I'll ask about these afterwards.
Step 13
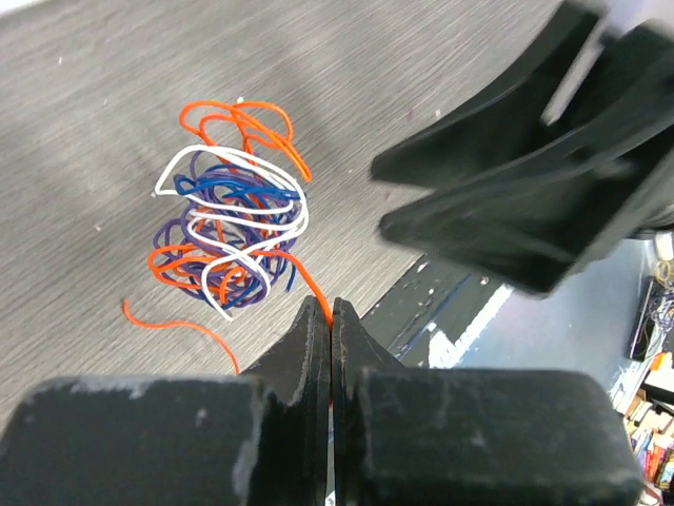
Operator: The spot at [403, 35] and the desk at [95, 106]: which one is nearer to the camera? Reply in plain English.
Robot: Looks like the desk at [95, 106].
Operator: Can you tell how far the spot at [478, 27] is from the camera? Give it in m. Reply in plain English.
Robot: 0.383 metres, roughly.
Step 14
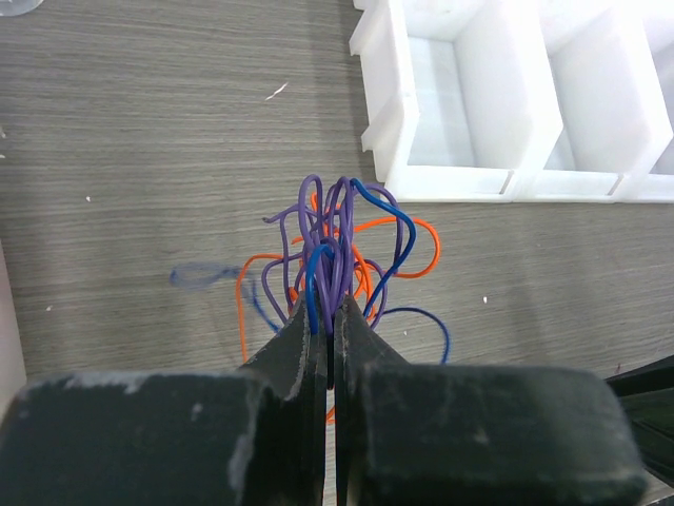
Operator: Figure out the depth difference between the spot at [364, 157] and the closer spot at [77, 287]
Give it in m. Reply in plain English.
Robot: Roughly 0.084 metres farther from the camera.
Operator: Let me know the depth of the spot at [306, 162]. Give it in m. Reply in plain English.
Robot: About 0.321 metres.
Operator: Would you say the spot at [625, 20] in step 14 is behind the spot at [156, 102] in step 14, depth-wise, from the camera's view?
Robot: yes
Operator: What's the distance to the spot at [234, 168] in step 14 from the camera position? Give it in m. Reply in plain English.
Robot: 0.302 metres, roughly.
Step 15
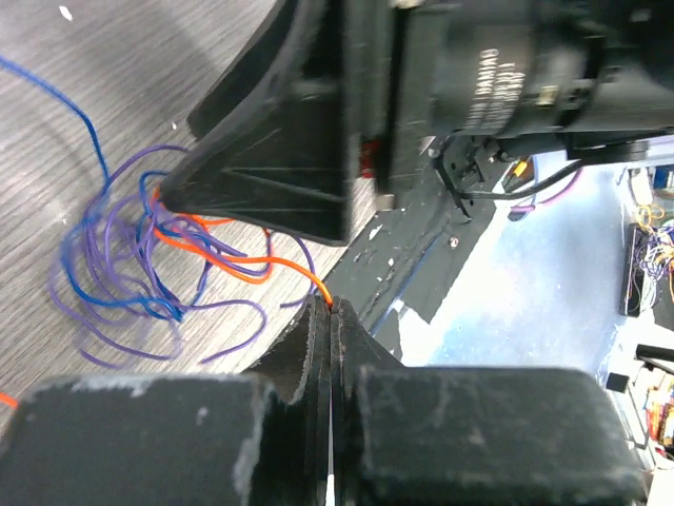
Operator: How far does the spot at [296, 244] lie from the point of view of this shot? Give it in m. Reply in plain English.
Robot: It's roughly 0.260 metres from the lens.
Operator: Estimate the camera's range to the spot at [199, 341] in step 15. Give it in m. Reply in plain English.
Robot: Close to 0.223 metres.
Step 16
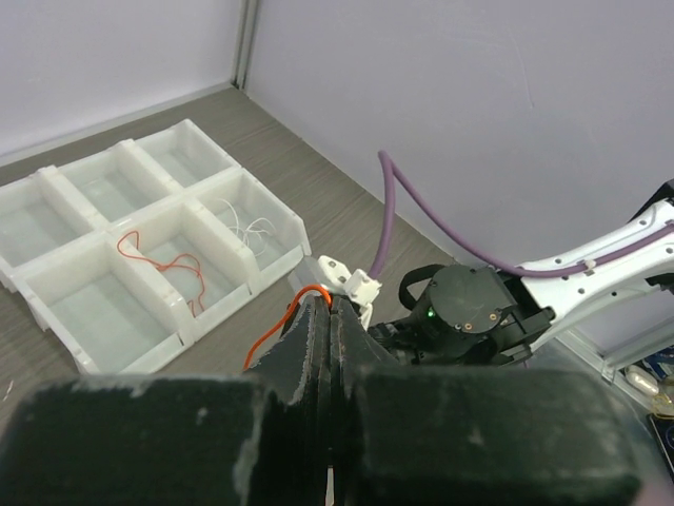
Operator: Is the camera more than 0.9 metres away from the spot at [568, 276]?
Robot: no
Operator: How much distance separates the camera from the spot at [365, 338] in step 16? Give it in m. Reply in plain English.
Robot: Estimated at 0.100 metres.
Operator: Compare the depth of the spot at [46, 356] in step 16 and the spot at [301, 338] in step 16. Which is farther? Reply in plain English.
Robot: It's the spot at [46, 356] in step 16.
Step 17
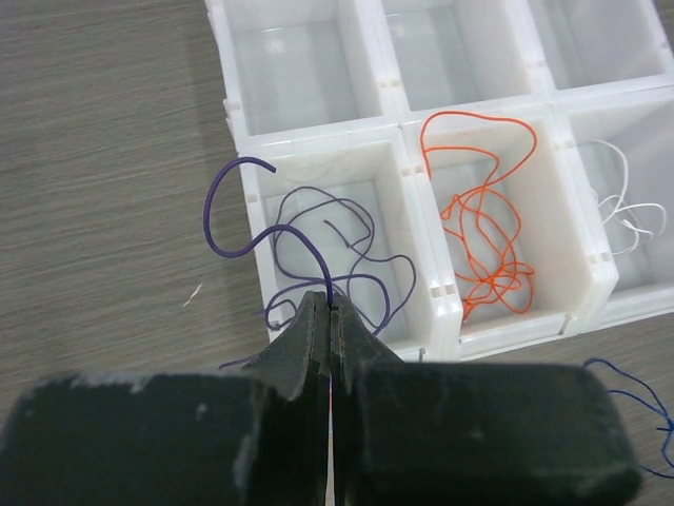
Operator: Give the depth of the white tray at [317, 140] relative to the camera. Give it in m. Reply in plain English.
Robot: 0.295 metres from the camera.
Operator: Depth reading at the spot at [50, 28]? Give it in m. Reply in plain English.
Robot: It's about 0.379 metres away.
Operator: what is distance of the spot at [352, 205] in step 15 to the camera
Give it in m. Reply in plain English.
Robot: Around 0.146 metres.
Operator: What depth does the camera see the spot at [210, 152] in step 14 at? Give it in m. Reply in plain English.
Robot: The depth is 0.299 metres.
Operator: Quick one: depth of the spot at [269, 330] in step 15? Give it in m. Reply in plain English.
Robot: It's about 0.250 metres away.
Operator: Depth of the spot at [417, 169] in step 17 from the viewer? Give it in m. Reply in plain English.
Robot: About 0.297 metres from the camera.
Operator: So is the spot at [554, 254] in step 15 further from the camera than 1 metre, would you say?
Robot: no
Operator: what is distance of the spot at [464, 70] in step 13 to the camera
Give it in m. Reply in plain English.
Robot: Somewhere near 0.379 metres.
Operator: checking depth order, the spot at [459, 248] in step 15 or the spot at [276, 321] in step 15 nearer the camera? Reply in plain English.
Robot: Pretty sure it's the spot at [276, 321] in step 15.
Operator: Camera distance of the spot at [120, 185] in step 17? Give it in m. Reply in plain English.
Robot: The spot at [120, 185] in step 17 sits about 0.356 metres away.
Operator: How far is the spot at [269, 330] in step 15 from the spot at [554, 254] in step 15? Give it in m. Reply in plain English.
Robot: Looks like 0.390 metres.
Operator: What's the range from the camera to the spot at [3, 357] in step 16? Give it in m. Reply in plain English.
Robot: About 0.488 metres.
